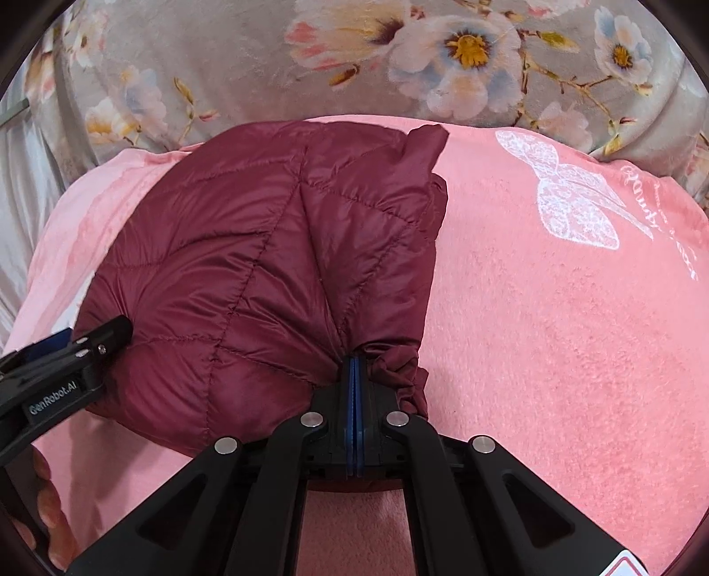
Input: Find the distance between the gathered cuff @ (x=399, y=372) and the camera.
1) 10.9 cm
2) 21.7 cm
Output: 1
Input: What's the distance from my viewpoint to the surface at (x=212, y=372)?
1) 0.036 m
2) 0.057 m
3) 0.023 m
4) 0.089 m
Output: 4
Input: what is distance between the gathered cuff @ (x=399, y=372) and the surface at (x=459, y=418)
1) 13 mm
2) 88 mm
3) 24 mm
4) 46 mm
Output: 4
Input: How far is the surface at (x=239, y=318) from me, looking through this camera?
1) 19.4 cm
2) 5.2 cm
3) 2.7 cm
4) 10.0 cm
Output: 4
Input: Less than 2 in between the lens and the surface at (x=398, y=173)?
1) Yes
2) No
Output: 2
